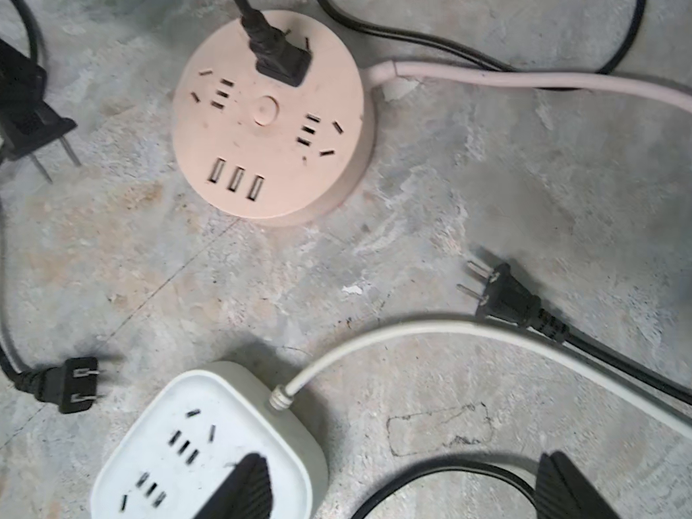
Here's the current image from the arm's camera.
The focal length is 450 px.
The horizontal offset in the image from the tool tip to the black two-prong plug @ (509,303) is 5.6 centimetres right.
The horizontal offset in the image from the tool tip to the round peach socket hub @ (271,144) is 6.7 centimetres left.
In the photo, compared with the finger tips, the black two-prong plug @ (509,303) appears higher.
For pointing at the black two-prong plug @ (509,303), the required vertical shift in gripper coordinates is down.
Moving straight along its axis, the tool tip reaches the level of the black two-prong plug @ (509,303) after 12.3 centimetres.
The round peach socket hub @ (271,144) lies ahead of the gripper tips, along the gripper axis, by 16.6 centimetres.
